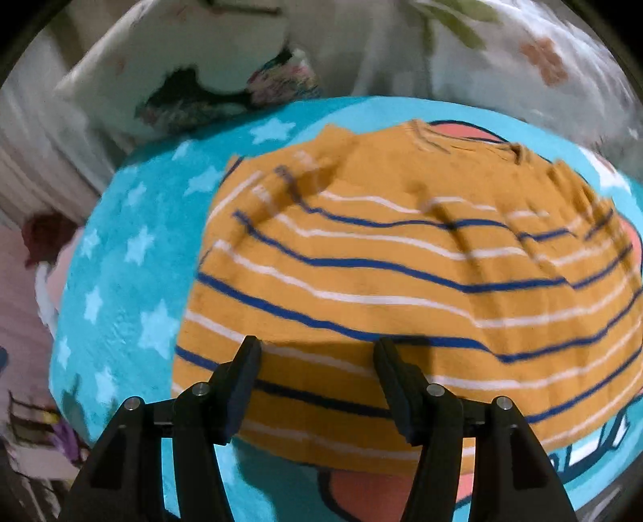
What distance separates the small mustard-yellow shirt seen at column 402, row 249 from the point at column 308, row 263? Give it in cm. 5.7 centimeters
Compute the norm of the vector from the point at column 156, row 92 to the point at column 315, row 446. Give it in cm. 39.6 centimeters
How far is the small mustard-yellow shirt seen at column 402, row 249 from me, looking through this camera? Give it in cm. 14.3 centimeters
Tell me whether the point at column 253, row 419 is closer to the camera than the point at column 308, row 263. Write 1 for yes and 0 for no. 1
Distance of the point at column 289, row 175 from camera < 26 centimeters? Write 1 for yes and 0 for no. 1
how far away is the point at column 189, row 137 from the camera in this shot
Give it in cm. 30.0 centimeters
Would you say the point at column 315, row 446 is behind the point at column 360, row 149, depth-wise, from the camera's view? Write 1 for yes and 0 for no. 0
